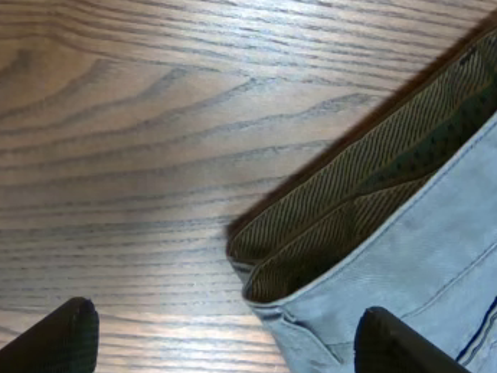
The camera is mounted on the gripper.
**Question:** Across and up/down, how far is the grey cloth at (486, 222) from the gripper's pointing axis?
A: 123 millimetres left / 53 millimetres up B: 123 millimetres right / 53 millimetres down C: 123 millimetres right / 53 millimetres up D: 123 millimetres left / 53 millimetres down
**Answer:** B

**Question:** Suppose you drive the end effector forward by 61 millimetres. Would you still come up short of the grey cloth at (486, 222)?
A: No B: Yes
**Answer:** B

